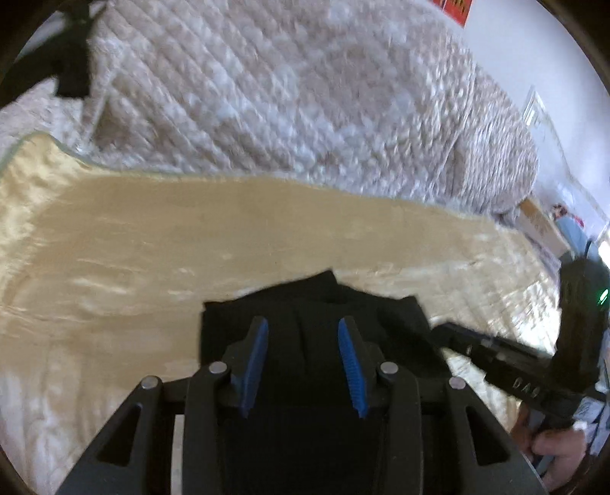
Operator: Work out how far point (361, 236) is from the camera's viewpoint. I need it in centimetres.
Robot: 29.7 centimetres
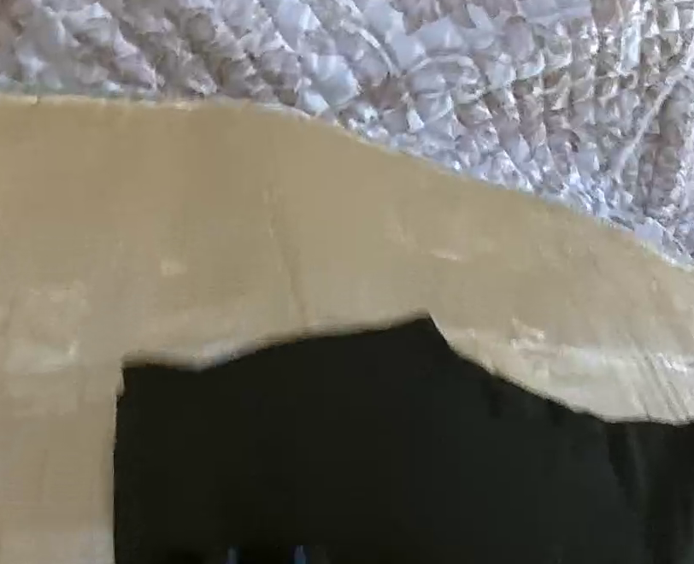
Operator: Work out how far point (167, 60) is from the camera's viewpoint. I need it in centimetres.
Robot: 37.6 centimetres
